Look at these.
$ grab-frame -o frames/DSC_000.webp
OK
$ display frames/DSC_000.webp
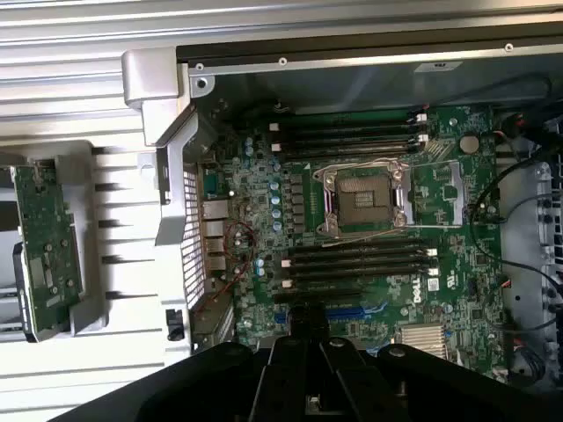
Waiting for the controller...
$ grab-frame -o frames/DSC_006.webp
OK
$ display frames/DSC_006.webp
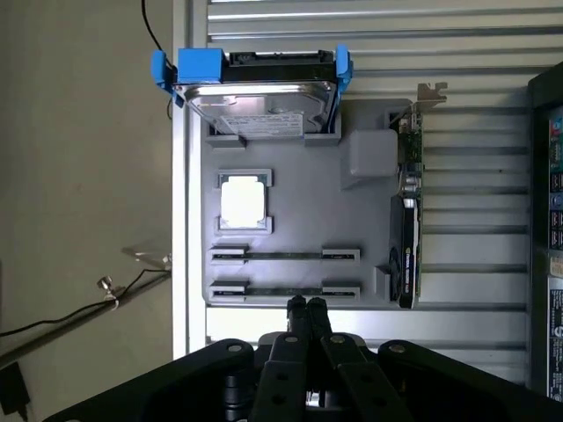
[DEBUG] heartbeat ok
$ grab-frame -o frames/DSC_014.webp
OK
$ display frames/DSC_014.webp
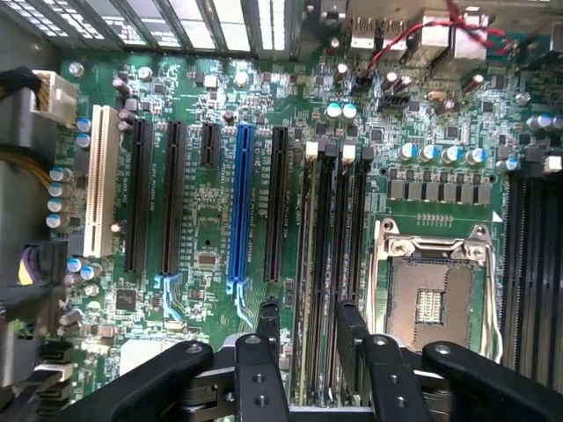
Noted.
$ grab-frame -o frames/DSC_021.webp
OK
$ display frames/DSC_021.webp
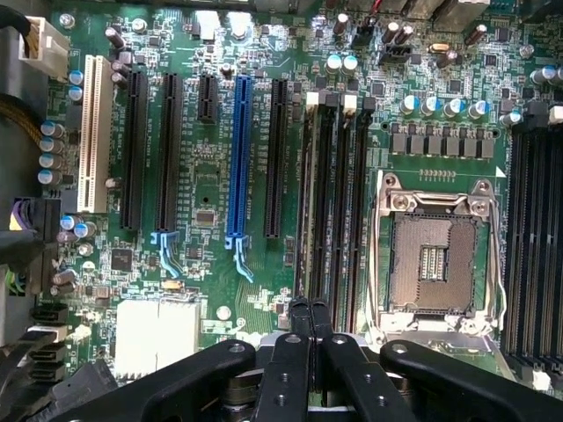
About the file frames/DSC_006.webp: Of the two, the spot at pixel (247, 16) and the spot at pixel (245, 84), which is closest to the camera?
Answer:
the spot at pixel (245, 84)
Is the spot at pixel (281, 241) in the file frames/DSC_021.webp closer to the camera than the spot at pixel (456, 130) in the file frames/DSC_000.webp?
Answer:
yes
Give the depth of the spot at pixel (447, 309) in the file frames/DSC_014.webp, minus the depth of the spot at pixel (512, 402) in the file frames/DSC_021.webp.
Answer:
12.9 centimetres
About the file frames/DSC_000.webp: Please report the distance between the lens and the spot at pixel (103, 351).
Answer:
37.8 centimetres
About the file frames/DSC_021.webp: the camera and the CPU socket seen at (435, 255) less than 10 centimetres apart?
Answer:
no
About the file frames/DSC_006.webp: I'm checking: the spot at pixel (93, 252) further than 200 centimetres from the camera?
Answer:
no
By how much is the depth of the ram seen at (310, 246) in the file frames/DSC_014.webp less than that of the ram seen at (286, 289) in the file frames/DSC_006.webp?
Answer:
14.2 centimetres
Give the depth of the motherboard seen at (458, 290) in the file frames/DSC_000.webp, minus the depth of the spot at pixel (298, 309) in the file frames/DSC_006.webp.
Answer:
21.4 centimetres
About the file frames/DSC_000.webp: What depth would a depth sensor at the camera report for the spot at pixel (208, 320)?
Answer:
27.5 centimetres
